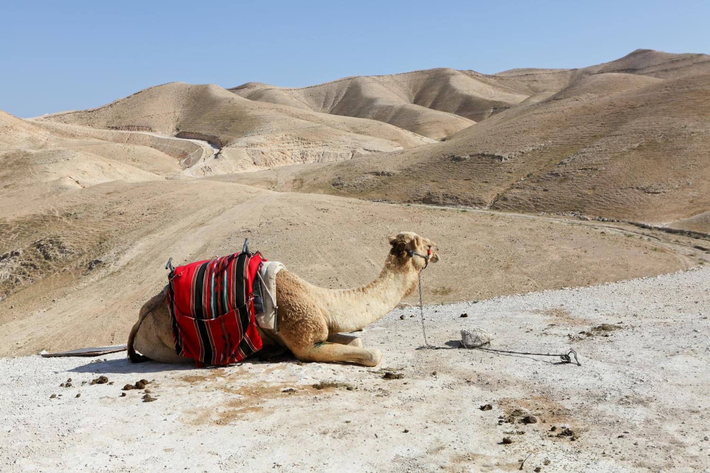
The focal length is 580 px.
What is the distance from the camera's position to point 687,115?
3756 cm

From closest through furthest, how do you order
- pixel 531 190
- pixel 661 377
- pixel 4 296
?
pixel 661 377 < pixel 4 296 < pixel 531 190

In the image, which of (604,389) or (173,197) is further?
(173,197)

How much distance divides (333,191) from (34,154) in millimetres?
21152

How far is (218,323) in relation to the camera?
7117 mm

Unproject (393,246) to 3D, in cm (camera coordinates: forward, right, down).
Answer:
(795, 53, 13)

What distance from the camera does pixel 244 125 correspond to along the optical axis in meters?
68.6

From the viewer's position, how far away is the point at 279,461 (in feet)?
15.7

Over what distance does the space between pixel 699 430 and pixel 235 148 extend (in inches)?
2151

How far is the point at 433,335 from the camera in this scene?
31.3 ft

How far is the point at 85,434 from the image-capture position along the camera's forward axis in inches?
205

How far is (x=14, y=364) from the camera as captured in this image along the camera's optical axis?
8.36m

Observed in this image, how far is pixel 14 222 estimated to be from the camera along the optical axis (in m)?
25.9

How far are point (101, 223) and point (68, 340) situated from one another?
11.1 m

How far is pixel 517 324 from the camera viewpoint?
9.88 m

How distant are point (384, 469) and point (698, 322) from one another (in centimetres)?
649

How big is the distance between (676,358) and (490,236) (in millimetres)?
15498

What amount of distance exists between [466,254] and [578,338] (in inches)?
470

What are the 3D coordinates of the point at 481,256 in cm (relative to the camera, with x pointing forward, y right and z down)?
(2028, 443, 69)

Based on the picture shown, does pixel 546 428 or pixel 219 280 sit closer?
pixel 546 428

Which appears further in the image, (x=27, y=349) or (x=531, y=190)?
(x=531, y=190)

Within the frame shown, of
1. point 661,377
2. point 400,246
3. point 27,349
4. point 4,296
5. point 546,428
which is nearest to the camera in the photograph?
point 546,428

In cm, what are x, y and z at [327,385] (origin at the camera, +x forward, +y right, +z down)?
(661, -32, 171)
